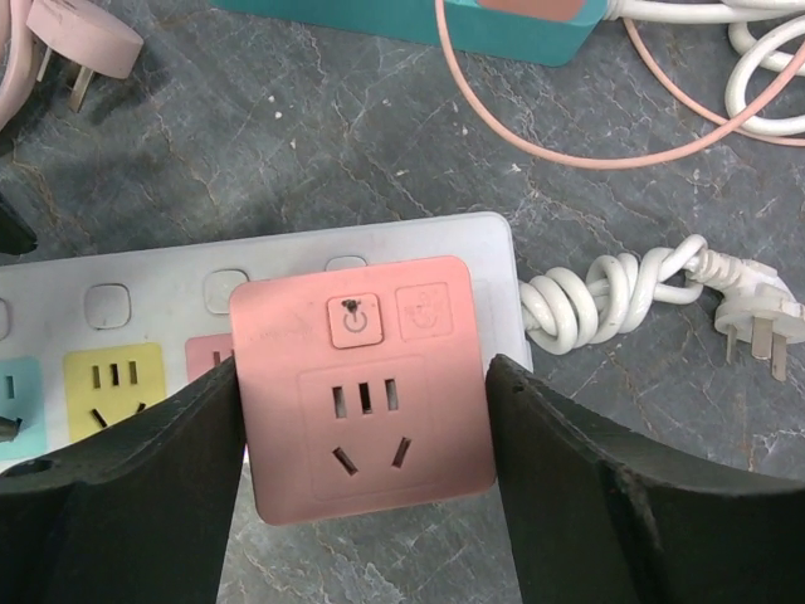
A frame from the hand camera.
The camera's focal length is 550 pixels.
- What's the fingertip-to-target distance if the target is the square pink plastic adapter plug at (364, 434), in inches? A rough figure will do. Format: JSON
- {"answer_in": 1}
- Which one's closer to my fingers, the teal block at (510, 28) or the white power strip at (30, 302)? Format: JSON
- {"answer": "white power strip"}
